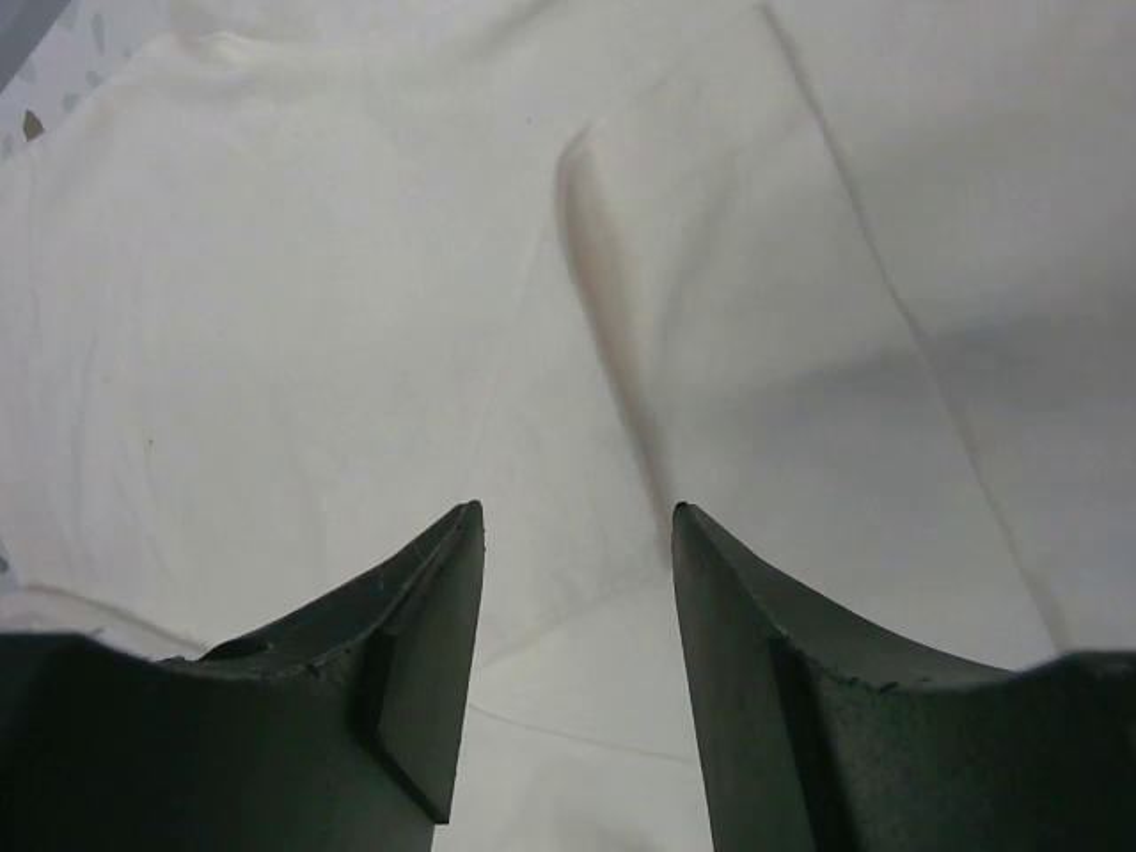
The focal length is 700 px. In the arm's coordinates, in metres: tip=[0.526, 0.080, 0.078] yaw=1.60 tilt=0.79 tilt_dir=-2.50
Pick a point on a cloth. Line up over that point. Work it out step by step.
Cloth: at (577, 265)
Going straight down, the gripper lands at: (685, 452)
Error right in the image: about -0.033 m
Error up in the image: about 0.052 m
Image right, in the arm's axes = (cos(yaw), sin(yaw)) = (cos(1.60), sin(1.60)) = (-0.029, 1.000)
Image up, in the arm's axes = (-sin(yaw), cos(yaw)) = (-1.000, -0.029)
Move = error right * image right + error up * image up = -0.033 * (-0.029, 1.000) + 0.052 * (-1.000, -0.029) = (-0.051, -0.035) m
New position = tip + move = (0.526, 0.080) + (-0.051, -0.035) = (0.475, 0.045) m
Distance to move = sqrt((-0.051)^2 + (-0.035)^2) = 0.062 m
Already lined up (within 0.02 m)? 0.062 >= 0.02, so no
